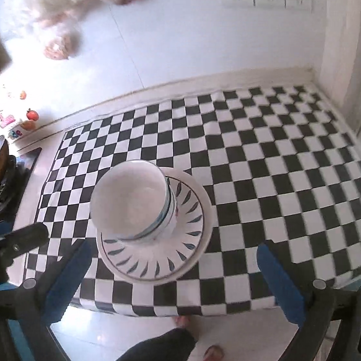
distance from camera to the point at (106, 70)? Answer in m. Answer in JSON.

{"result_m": 0.481}

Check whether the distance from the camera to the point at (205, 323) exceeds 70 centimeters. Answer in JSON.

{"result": true}

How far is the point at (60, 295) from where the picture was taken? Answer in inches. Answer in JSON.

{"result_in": 2.7}

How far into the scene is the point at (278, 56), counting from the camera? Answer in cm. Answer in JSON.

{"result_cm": 45.0}

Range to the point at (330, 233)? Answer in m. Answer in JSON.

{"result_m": 0.263}

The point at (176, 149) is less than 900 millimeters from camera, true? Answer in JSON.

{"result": true}

